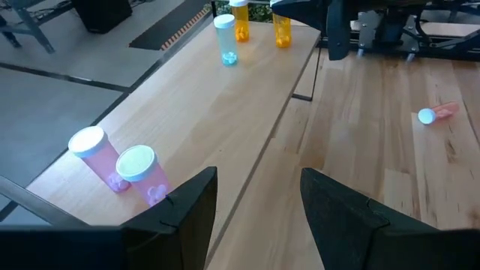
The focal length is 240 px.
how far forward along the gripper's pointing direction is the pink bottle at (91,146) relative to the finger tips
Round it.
7 cm
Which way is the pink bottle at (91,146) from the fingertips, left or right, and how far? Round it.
left 12 cm
